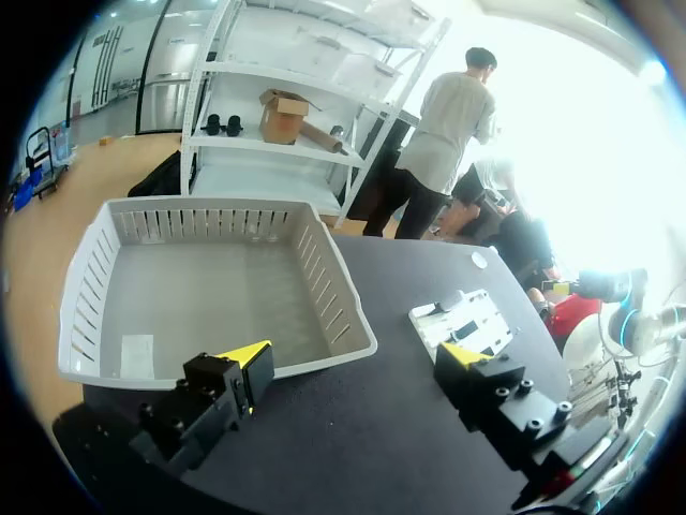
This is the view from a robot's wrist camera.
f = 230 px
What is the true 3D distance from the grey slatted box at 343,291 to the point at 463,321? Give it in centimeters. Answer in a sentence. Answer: The grey slatted box at 343,291 and the point at 463,321 are 28.7 centimeters apart.
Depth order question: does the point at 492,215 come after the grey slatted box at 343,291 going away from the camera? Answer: Yes
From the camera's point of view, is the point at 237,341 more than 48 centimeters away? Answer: No
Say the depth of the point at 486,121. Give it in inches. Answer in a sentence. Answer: From where the picture was taken, the point at 486,121 is about 32.9 inches away.
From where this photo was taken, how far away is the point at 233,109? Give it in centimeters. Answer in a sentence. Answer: From the viewpoint of this photo, the point at 233,109 is 108.1 centimeters away.
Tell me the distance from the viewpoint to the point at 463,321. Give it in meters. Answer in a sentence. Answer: The point at 463,321 has a depth from the camera of 0.403 meters.
